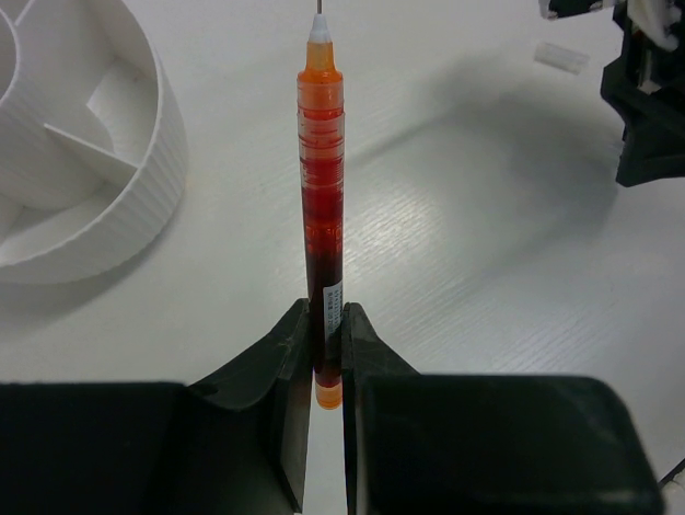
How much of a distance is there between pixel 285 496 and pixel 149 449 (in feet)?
0.19

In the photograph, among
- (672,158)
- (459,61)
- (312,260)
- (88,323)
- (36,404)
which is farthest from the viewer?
(459,61)

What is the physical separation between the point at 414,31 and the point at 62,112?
24.4 centimetres

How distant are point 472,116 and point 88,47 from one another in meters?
0.25

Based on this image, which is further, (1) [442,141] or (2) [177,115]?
(1) [442,141]

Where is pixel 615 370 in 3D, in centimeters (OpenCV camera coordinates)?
(19.4, 8.0, 29.8)

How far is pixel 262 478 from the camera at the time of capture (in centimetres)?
6.4

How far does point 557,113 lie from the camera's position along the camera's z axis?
0.33 m

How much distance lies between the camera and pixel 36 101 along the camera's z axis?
166 millimetres

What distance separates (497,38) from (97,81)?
11.10 inches

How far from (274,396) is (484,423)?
0.158 ft

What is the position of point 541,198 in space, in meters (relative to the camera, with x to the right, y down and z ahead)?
(0.146, -0.043, 0.312)

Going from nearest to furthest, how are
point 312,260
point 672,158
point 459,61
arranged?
point 312,260 → point 672,158 → point 459,61

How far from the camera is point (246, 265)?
0.27 meters

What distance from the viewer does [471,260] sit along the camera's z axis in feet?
0.97

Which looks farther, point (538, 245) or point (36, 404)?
point (538, 245)

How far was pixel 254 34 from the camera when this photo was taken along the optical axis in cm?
29.7

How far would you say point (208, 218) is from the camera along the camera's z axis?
0.27 m

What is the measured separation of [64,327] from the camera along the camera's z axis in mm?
248

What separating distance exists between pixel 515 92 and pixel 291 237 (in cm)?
20.5

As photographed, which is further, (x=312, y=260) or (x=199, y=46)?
(x=199, y=46)

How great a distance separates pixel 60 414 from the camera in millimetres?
33

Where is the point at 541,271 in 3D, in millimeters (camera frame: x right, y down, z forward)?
(141, 10, 302)
